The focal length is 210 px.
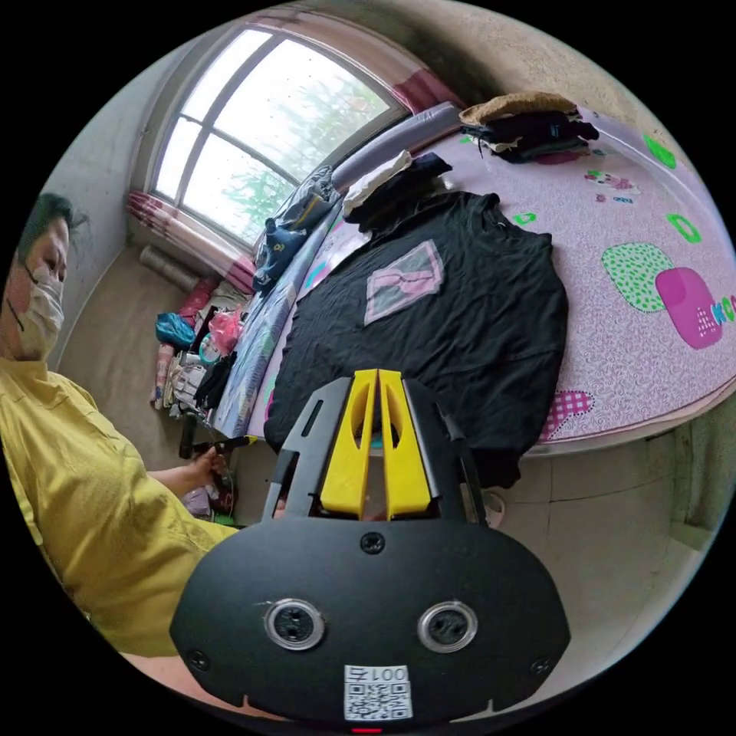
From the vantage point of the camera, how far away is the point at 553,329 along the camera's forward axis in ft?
0.67

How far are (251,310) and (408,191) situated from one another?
5.014 feet

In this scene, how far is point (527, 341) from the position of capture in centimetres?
22.6

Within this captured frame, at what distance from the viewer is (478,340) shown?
27.8 cm

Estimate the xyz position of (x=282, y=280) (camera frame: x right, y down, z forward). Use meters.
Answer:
(-0.521, -0.559, 1.154)

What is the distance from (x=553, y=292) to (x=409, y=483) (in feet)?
1.01

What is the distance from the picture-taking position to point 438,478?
65mm

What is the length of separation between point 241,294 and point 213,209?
116.5 centimetres

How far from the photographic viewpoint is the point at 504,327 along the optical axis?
0.26 m

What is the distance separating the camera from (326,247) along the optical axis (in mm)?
1003

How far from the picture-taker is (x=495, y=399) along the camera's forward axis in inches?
9.01

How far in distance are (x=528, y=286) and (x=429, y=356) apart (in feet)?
0.60

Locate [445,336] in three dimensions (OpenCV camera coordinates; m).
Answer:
(0.117, -0.059, 0.317)

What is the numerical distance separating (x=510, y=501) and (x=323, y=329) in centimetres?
92.9

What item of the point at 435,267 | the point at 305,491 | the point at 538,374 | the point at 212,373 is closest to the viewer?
the point at 305,491

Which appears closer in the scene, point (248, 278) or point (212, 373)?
point (212, 373)

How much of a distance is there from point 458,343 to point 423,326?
79 millimetres

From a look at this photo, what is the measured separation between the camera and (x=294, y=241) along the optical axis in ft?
4.00

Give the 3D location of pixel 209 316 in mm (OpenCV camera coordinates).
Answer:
(-1513, -547, 1664)

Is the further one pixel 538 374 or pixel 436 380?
pixel 436 380

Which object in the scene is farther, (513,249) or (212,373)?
(212,373)

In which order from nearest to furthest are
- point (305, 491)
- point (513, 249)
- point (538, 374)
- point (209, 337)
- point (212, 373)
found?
point (305, 491) → point (538, 374) → point (513, 249) → point (212, 373) → point (209, 337)

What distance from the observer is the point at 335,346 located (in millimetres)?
520
